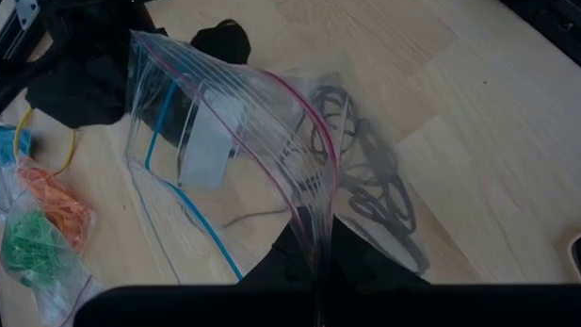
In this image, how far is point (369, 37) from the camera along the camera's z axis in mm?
241

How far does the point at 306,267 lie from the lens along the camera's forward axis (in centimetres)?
6.4

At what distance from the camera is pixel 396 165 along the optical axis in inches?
8.72

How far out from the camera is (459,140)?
0.672 ft

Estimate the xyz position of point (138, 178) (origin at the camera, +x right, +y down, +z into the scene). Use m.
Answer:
(-0.174, 0.017, 0.347)

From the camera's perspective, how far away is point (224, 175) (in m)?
0.29

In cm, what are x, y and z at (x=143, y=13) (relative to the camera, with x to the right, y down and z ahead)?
(-10.9, -11.1, 22.5)

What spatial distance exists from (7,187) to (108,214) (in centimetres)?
23.6

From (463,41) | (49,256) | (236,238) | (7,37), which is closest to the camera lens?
(463,41)

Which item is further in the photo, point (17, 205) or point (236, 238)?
point (17, 205)

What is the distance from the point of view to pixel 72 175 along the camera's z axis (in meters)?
0.41

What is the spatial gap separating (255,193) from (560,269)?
21.5 centimetres

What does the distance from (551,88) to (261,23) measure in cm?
23.2

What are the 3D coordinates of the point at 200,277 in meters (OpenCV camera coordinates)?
(-0.088, 0.110, 0.292)

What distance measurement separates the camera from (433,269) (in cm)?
20.4

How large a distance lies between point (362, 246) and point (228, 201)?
0.740 feet

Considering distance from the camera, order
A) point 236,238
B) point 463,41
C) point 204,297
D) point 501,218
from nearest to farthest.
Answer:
point 204,297, point 501,218, point 463,41, point 236,238

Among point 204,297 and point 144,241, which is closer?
point 204,297

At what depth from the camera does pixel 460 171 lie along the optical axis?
0.20 metres

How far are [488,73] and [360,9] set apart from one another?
0.11 meters

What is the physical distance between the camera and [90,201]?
0.38 meters

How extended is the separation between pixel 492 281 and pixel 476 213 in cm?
4.2

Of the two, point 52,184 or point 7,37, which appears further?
point 7,37
